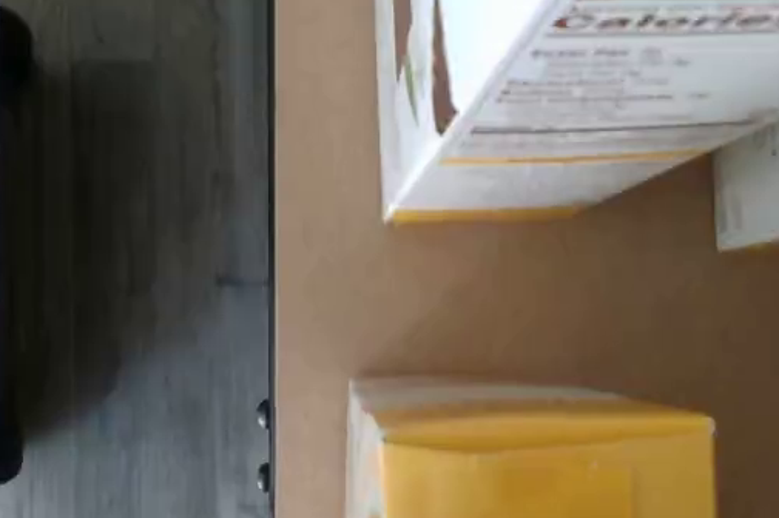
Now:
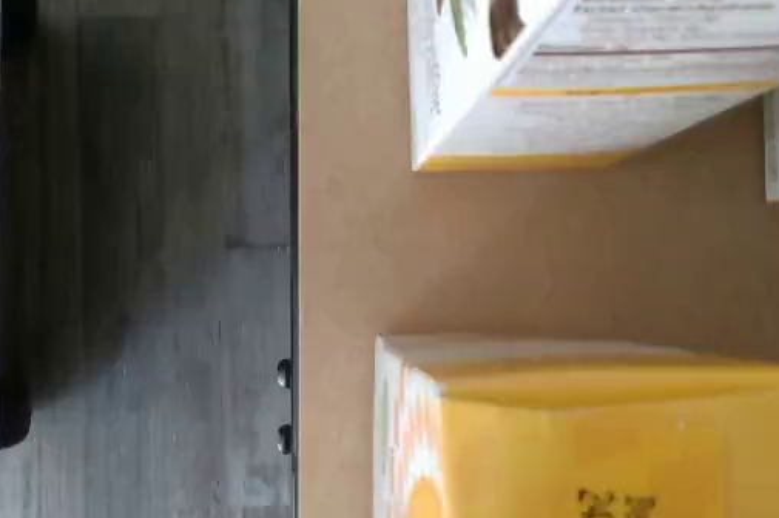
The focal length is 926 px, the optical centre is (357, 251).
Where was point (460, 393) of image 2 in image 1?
[399, 439]
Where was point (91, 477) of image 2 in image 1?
[82, 515]
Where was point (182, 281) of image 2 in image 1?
[174, 319]
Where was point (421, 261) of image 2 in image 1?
[392, 307]
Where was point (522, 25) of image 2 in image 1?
[455, 111]
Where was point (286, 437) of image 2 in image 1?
[265, 475]
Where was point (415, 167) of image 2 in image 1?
[385, 218]
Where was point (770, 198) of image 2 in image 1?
[721, 247]
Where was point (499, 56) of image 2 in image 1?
[441, 133]
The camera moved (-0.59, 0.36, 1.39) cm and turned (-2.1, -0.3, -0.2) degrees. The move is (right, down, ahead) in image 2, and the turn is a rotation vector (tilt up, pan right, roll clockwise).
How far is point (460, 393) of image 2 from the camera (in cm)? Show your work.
Same point in image 1: (399, 439)
Lens distortion: small
With the camera's turn undone = (399, 439) rotated by (2.1, 0.3, 0.2) degrees = (403, 404)
Disparity in x = 403 - 460 = -57 px
Pixels from centre = 403 - 357 = 46 px
Depth = (focal length · move right - pixels from centre · move ahead) / disparity = (926 · (-0.59) - 46 · 1.39) / (-57) = (-546.34 - 63.94) / (-57) = -610.28 / (-57) = 10.7 cm
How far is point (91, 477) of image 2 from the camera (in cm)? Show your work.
Same point in image 1: (82, 515)
Lens distortion: small
With the camera's turn undone = (82, 515) rotated by (2.1, 0.3, 0.2) degrees = (89, 477)
Disparity in x = 89 - 91 = -2 px, too small to triangulate
Depth by eye ≈ 93.3 cm
